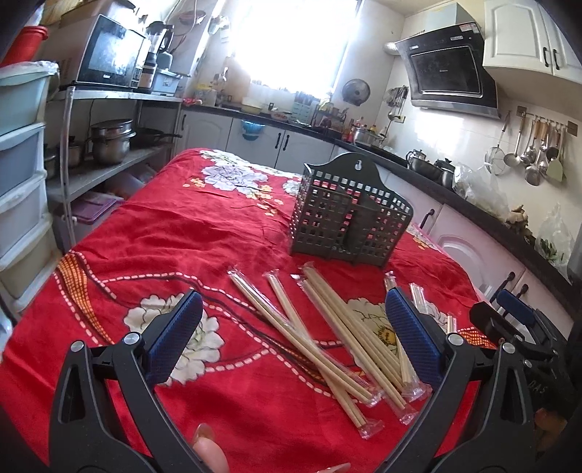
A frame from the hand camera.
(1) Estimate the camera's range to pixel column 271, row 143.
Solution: 161.0cm
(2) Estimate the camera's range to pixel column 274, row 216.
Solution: 41.6cm
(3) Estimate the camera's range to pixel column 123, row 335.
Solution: 13.4cm
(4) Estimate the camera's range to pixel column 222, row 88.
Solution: 165.4cm
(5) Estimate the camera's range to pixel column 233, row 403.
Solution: 12.0cm
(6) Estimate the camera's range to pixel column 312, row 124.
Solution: 200.3cm
